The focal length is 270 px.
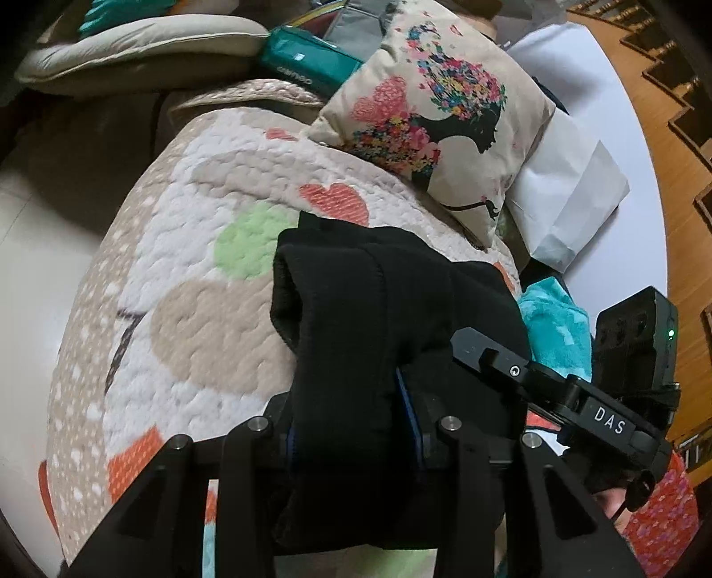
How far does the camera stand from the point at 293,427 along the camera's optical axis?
7.9cm

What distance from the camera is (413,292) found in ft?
0.365

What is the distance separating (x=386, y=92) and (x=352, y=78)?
0.189 ft

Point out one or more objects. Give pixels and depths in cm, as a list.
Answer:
- floral pillow (445, 120): 30.9 cm
- white paper bag (570, 196): 40.8 cm
- heart-patterned quilt (209, 329): 16.7 cm
- black pants (356, 347): 9.7 cm

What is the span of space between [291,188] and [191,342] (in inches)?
7.29

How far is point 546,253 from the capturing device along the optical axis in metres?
0.496

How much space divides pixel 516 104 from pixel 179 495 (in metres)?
0.560

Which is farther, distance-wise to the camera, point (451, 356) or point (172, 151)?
point (172, 151)

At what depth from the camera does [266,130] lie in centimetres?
28.4

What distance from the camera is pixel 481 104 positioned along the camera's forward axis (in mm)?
300

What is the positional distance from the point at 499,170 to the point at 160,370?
1.648 feet

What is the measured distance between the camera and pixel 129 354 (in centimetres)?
13.2

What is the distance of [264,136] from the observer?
27.4 cm

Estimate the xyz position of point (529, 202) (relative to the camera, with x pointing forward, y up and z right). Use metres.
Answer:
(0.477, 0.211, 0.377)

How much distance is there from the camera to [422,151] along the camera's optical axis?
1.097 ft

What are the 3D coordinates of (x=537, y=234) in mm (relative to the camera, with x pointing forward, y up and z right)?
(484, 142, 396)

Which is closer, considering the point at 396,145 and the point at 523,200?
the point at 396,145

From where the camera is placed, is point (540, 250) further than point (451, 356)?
Yes
